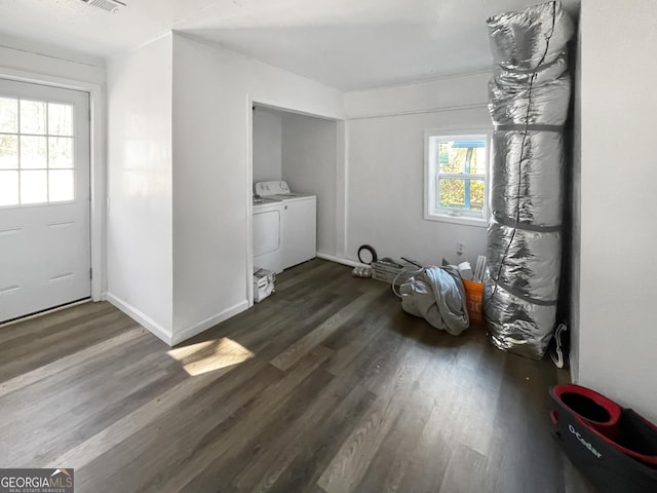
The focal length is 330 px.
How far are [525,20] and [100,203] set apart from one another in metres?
3.86

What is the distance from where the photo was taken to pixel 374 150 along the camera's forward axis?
432 cm

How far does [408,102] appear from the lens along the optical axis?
12.8 feet

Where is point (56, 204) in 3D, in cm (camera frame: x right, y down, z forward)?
(-254, -39, 306)

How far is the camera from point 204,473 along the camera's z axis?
4.94 feet

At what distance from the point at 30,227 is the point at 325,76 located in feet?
10.6

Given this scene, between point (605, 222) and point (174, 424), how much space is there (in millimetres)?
2563

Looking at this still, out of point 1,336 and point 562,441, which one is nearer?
point 562,441

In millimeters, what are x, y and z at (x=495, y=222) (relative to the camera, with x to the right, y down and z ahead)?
(1313, -190, 2568)

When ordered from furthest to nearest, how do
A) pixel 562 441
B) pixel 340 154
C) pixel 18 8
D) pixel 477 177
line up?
1. pixel 340 154
2. pixel 477 177
3. pixel 18 8
4. pixel 562 441

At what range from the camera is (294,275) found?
4273mm

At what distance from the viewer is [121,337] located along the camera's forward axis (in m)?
2.70

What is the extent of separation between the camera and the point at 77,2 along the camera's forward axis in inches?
79.1

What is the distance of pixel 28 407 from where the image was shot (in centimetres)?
191

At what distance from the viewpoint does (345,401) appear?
1.99 meters

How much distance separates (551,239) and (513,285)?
413 millimetres

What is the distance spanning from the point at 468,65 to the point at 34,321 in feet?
15.4

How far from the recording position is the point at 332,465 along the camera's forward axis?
1.55 m

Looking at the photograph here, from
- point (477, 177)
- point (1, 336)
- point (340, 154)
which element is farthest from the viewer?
point (340, 154)

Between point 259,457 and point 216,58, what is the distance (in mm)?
2848

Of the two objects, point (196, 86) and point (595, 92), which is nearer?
point (595, 92)

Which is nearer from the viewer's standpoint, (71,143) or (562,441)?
(562,441)

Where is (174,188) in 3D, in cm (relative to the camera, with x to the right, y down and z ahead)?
(-117, -44, 248)
